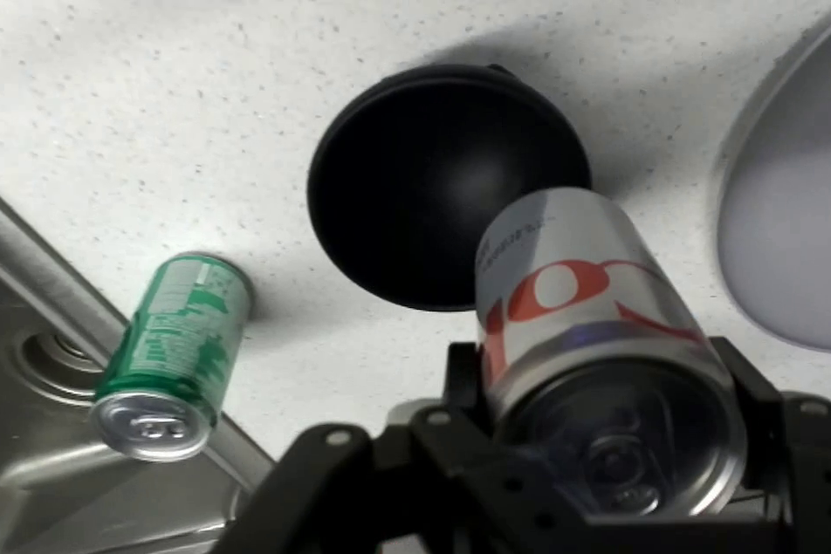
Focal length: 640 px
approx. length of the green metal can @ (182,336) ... 11.4 centimetres
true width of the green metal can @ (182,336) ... 5.5 centimetres
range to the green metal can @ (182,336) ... 31.5 centimetres
